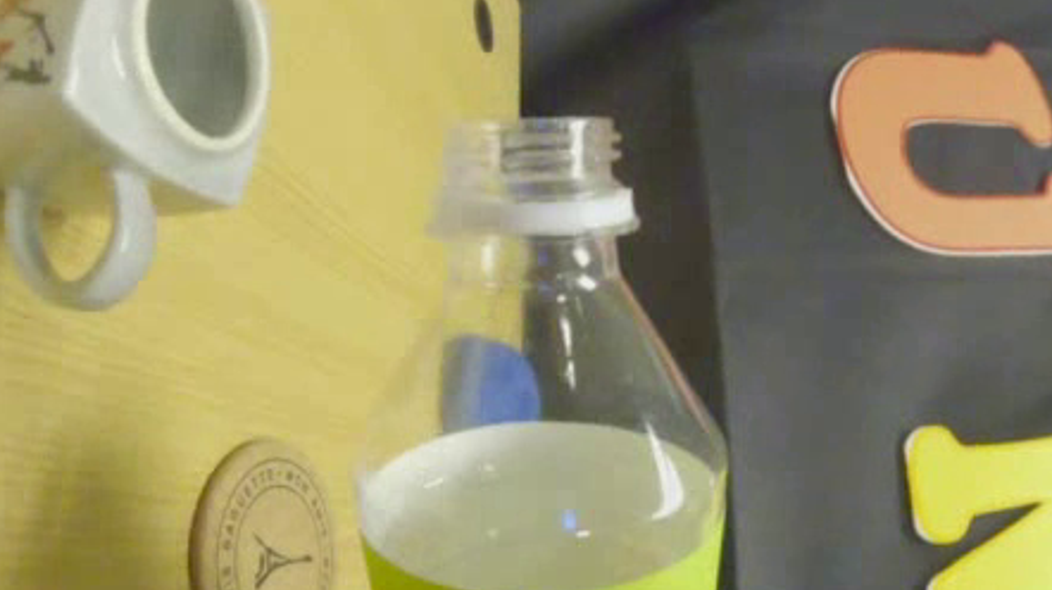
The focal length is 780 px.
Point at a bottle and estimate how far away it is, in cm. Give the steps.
Position in the image: (541, 467)
Opposite edges: (360, 510), (722, 510)
Span in the image = 722 - 360 = 362 px
Physical span ≈ 5.1 cm
Depth = focal length · physical span / span in the image = 780 · 5.1 / 362 = 11.0 cm
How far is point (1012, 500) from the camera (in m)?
0.549
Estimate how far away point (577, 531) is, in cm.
9.9
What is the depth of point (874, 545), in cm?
55.1
